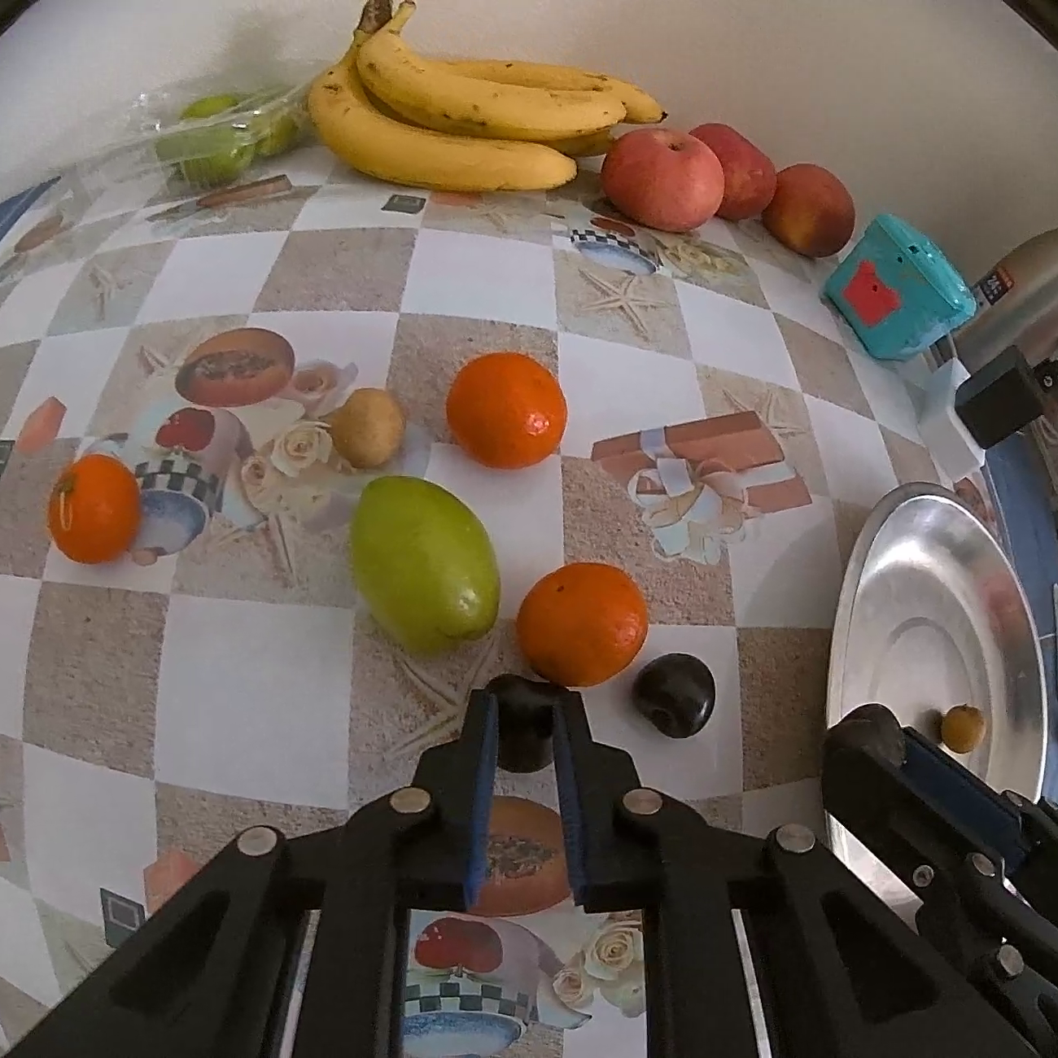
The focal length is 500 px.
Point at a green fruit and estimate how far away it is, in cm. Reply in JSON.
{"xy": [426, 574], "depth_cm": 12.2}
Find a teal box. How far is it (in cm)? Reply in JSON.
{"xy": [901, 295], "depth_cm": 20.9}
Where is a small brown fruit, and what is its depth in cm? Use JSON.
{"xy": [368, 427], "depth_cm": 14.5}
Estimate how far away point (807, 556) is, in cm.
18.9
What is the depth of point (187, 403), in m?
0.156
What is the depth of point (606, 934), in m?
0.130
